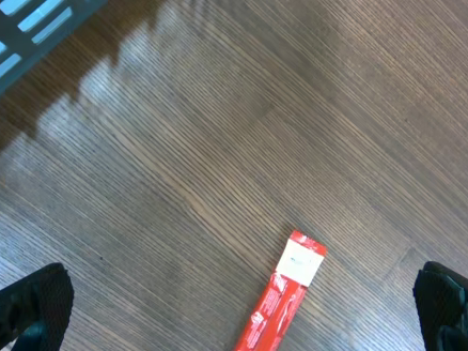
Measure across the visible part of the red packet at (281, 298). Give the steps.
Physical size ~ 2.8 cm
Opposite edges: (265, 290), (298, 306)
Apparent size = sqrt((298 - 265)**2 + (306 - 290)**2) = 37 px
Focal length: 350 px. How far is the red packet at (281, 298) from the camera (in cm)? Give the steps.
Depth = focal length * physical size / apparent size = 350 * 2.8 / 37 = 26.5 cm
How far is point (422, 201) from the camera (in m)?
0.287
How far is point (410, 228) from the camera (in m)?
0.284
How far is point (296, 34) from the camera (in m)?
0.269
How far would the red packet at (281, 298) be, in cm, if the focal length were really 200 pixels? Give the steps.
Depth = focal length * physical size / apparent size = 200 * 2.8 / 37 = 15.1 cm
